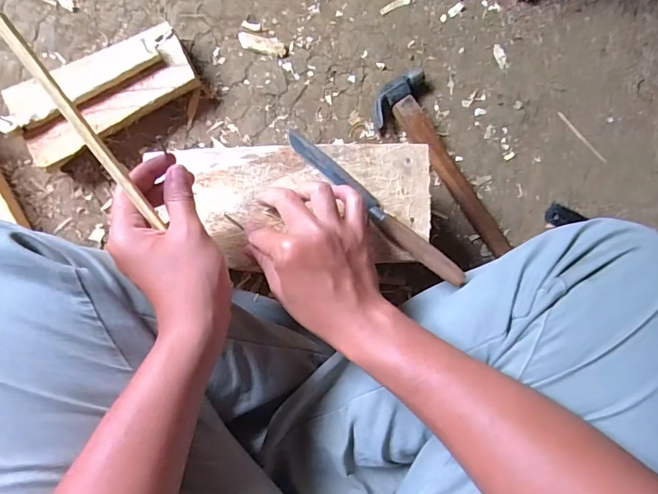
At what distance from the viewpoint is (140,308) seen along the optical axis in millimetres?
355

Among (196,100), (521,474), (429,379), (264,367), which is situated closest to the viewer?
(521,474)

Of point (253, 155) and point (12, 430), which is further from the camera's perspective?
point (253, 155)

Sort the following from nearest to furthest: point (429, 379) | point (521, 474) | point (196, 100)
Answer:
1. point (521, 474)
2. point (429, 379)
3. point (196, 100)

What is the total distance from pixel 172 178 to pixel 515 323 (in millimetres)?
295

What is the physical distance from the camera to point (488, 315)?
1.191ft

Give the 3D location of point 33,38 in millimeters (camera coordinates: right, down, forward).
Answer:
(-346, -245, 543)

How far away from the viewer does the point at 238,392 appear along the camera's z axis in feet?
1.328

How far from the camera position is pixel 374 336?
1.093 ft

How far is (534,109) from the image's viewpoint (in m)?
0.587

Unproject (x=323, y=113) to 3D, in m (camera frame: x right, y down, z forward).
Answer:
(-0.006, -0.168, 0.558)

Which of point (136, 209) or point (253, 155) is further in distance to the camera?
point (253, 155)

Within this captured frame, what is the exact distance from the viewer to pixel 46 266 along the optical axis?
1.013ft

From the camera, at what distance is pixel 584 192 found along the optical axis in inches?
22.85

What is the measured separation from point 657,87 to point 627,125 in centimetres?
8.5

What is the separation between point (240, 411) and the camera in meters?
0.410

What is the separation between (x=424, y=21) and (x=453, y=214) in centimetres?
26.3

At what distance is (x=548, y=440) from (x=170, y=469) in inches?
9.42

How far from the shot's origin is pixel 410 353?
318 millimetres

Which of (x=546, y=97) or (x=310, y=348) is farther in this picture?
(x=546, y=97)

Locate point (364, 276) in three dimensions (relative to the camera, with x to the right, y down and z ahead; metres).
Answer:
(0.030, 0.024, 0.358)

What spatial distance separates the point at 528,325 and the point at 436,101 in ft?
1.150

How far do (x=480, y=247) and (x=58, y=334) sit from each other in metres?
0.463
